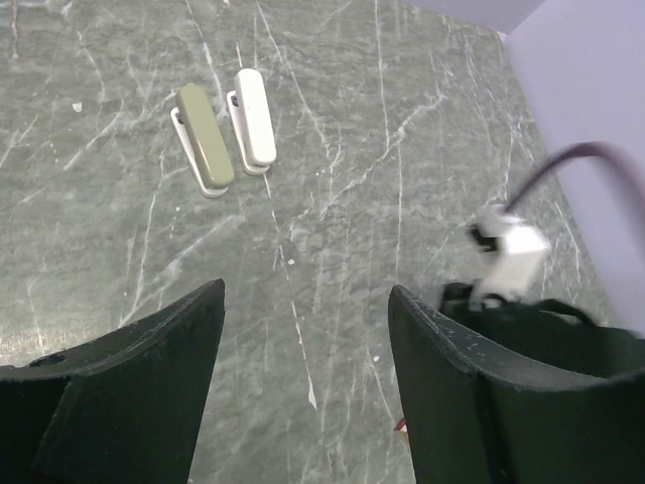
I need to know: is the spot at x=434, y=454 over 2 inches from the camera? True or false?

true

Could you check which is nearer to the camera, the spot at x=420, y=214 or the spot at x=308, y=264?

spot at x=308, y=264

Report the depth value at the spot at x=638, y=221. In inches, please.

26.4

